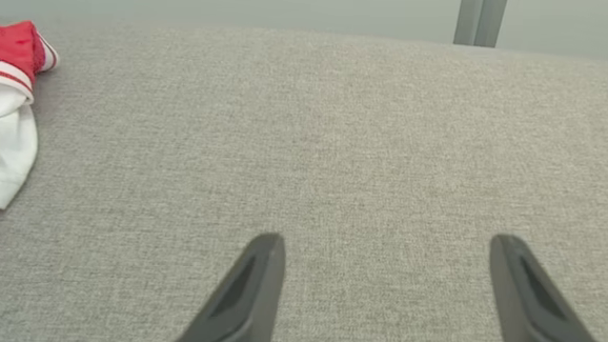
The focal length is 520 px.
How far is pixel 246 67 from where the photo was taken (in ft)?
1.149

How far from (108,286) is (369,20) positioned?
0.616 metres

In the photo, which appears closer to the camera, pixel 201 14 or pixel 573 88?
pixel 573 88

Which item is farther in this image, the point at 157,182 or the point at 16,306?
the point at 157,182

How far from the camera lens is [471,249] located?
217 mm

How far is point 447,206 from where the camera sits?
238 mm

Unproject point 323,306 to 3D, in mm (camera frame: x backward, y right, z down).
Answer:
(-194, 7, 52)

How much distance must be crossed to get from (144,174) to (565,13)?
0.679 meters

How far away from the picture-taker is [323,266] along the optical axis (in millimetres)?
209

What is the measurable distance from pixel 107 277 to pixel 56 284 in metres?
0.018

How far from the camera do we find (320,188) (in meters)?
0.247

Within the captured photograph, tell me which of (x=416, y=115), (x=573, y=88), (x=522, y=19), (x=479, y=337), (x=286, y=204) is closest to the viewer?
(x=479, y=337)

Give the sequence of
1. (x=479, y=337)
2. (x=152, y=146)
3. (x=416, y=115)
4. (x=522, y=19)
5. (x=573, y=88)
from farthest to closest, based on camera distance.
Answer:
(x=522, y=19)
(x=573, y=88)
(x=416, y=115)
(x=152, y=146)
(x=479, y=337)

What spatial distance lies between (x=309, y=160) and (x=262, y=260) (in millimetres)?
166

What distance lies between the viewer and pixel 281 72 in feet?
1.141

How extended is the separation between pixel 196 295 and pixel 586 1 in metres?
0.723

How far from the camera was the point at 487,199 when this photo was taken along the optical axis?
0.244 m

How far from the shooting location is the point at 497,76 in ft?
1.210

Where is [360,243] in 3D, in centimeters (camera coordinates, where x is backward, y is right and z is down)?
(-21.9, 2.4, 3.1)

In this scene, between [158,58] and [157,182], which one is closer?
[157,182]

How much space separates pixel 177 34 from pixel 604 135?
0.296 meters

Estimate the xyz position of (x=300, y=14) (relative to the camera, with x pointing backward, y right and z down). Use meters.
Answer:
(-0.742, -0.003, -0.215)

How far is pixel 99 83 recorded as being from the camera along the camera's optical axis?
324mm
